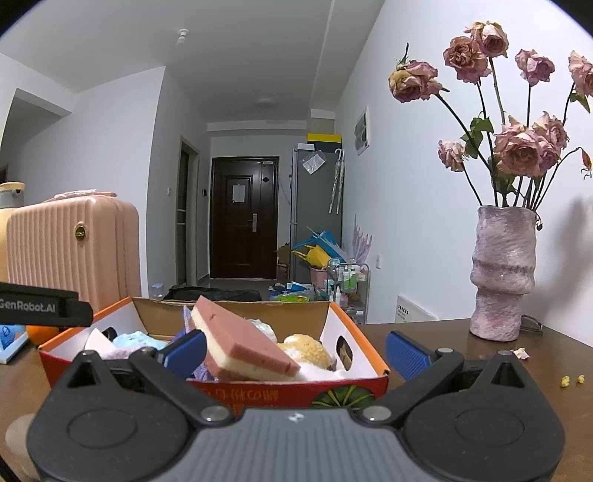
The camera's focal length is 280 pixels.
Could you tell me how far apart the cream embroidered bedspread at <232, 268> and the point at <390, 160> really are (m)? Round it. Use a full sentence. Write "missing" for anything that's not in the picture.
missing

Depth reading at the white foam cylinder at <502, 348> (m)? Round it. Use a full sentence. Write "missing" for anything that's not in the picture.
missing

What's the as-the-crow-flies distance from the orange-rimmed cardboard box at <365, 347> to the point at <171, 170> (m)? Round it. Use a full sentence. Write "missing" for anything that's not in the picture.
The distance of the orange-rimmed cardboard box at <365, 347> from the point at <171, 170> is about 3.28 m.

